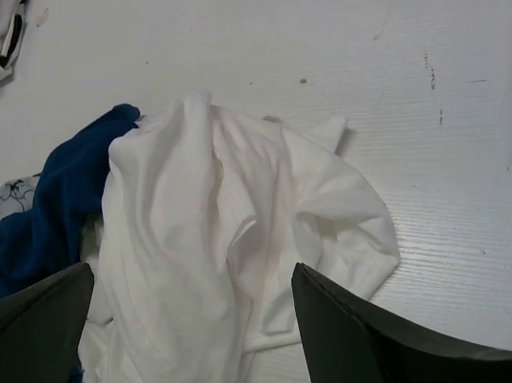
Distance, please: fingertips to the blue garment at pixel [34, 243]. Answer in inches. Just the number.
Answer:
8.9
